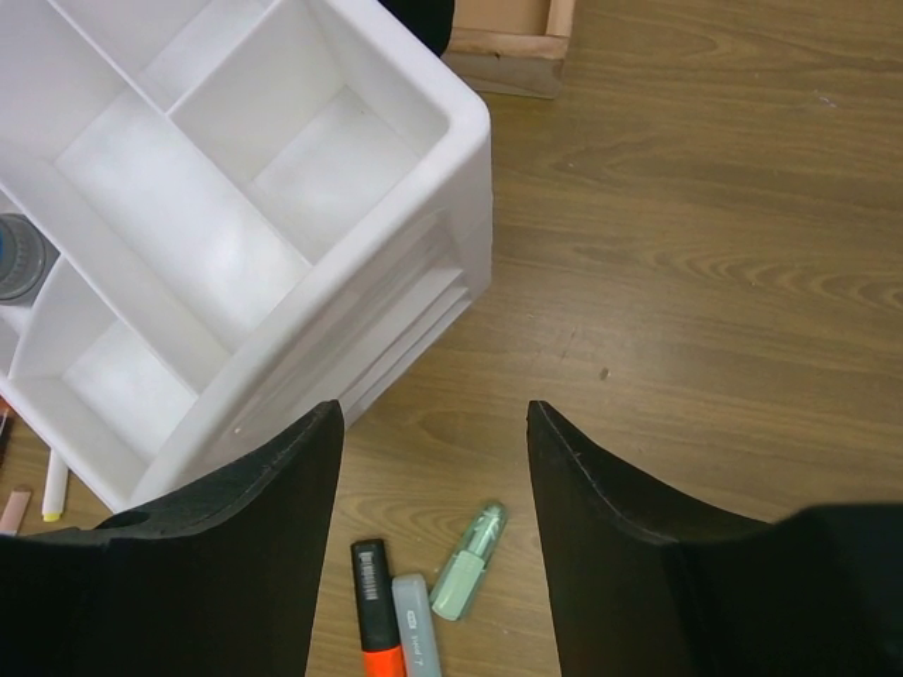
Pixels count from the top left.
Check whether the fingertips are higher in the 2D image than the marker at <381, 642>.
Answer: Yes.
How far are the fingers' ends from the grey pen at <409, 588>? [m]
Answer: The Euclidean distance from the gripper fingertips to the grey pen at <409, 588> is 0.282 m.
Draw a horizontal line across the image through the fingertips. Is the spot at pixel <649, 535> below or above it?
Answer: The spot at pixel <649, 535> appears below the fingertips in the image.
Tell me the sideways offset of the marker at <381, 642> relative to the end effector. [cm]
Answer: The lateral offset of the marker at <381, 642> from the gripper fingertips is 4.5 cm left.
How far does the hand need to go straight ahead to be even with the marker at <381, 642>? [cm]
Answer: Moving straight along its axis, the tool tip reaches the level of the marker at <381, 642> after 0.5 cm.
